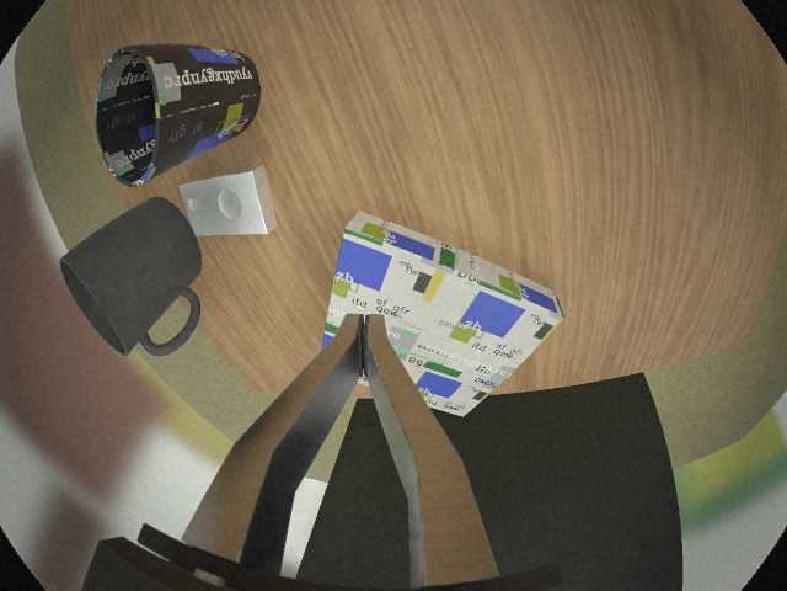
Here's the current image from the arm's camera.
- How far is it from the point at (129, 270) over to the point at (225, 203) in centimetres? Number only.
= 8.9
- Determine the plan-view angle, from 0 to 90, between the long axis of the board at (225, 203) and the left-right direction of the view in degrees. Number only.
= 3
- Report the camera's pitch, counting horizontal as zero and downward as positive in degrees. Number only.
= 50
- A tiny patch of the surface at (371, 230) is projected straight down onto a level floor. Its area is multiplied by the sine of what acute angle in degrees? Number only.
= 1
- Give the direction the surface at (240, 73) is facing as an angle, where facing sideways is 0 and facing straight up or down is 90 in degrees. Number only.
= 6
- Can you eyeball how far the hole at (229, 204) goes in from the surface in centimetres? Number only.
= 0.3
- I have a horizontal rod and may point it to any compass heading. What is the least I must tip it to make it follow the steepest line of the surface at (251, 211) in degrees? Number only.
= 0
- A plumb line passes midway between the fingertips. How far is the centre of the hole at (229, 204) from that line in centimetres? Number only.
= 11.7
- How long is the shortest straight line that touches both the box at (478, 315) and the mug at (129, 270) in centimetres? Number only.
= 11.7
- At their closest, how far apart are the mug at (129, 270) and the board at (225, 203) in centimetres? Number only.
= 1.8
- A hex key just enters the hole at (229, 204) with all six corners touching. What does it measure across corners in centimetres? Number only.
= 2.2
